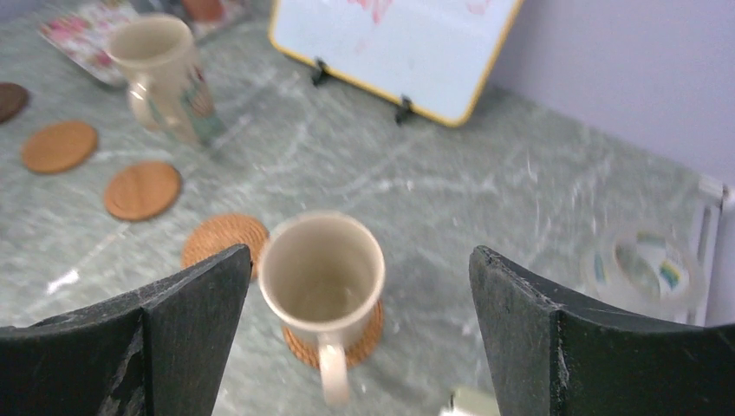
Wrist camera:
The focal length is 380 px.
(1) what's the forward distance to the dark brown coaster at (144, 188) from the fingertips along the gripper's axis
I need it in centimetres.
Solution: About 24.0 centimetres.
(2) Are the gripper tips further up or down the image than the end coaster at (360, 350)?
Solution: Up.
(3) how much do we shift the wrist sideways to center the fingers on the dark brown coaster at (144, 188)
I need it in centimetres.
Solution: Left by 28.7 centimetres.
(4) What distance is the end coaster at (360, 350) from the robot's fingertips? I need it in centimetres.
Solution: About 26.7 centimetres.
